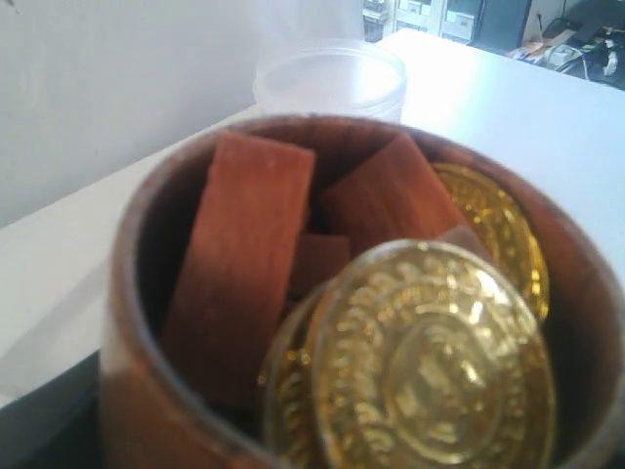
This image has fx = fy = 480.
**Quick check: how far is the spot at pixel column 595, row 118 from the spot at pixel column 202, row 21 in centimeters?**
41.4

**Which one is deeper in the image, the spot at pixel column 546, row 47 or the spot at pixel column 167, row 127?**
spot at pixel column 546, row 47

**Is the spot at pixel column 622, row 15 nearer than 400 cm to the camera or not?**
Yes.

